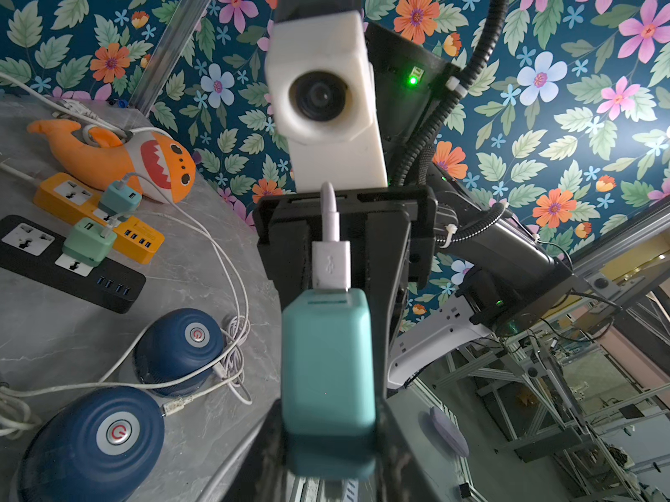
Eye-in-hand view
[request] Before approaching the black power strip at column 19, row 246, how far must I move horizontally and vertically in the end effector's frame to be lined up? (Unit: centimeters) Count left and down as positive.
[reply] 36.3, 5.2
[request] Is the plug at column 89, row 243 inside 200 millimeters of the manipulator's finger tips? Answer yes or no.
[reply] No.
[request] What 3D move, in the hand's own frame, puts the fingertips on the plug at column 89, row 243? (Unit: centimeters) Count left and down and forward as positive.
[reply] 30.4, 6.0, 25.5
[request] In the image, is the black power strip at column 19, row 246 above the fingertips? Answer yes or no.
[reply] Yes.
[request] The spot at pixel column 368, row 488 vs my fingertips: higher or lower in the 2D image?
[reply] Lower.
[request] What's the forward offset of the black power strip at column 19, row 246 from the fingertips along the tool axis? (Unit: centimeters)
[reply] 23.0
